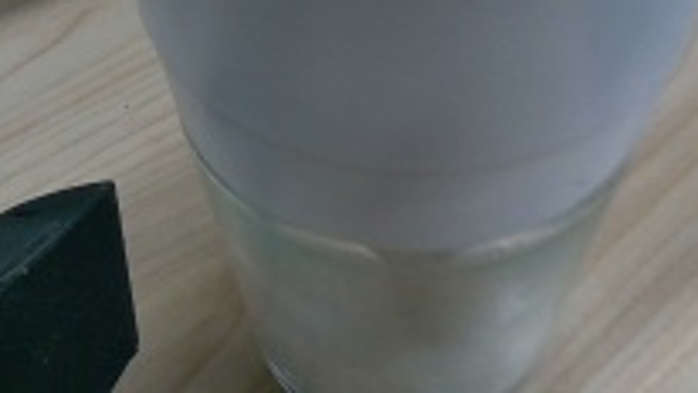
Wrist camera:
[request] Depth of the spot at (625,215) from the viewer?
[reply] Depth: 0.147m.
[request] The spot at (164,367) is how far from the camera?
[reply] I'd estimate 0.133m.
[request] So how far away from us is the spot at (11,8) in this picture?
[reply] I'd say 0.184m.
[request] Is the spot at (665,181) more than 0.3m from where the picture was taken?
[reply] no
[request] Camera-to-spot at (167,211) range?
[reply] I'd say 0.151m.
